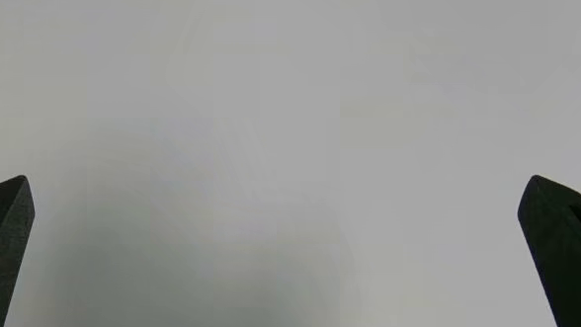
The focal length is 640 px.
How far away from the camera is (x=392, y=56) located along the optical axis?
37.8cm

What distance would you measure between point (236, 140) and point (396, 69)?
9.9cm

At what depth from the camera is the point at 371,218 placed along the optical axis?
0.342 meters

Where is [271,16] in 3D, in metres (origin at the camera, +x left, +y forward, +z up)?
(0.013, 0.385, 0.086)

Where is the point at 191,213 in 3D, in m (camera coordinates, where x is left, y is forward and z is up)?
(0.054, 0.338, -0.027)

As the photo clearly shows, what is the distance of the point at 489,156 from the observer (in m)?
0.358

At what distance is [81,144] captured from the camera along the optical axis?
349 mm

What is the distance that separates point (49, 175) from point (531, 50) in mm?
278

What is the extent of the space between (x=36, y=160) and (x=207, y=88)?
10.4 cm

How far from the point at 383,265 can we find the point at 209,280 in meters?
0.090

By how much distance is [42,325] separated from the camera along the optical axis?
0.310 m

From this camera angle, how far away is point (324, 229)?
33.8cm

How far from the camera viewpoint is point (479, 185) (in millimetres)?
351

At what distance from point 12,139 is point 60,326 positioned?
11.2cm

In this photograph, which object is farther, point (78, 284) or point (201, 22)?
point (201, 22)

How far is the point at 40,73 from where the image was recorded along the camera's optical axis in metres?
0.364

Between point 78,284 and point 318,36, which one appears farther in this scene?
point 318,36

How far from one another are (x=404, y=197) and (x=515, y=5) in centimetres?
13.6

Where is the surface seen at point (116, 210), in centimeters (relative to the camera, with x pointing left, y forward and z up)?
(9.5, 33.6, -2.6)

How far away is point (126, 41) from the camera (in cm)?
37.4
